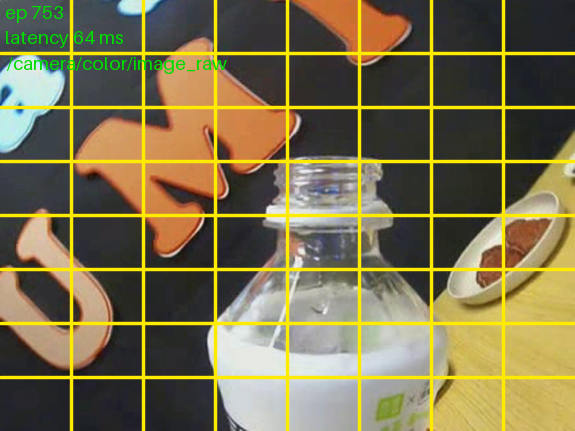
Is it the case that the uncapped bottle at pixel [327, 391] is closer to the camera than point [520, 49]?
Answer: yes
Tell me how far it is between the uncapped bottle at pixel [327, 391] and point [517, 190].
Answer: 73.8 cm
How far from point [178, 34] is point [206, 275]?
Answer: 51.6 cm
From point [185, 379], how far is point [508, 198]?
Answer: 67.0 cm
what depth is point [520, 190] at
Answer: 69.8 cm
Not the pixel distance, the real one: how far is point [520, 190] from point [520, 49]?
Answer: 33.2 cm
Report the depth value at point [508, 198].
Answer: 69.7 cm
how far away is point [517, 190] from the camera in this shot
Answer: 69.8 cm
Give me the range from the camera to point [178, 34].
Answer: 76.0 cm
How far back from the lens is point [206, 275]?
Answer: 71.3 cm
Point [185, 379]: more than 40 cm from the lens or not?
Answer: yes
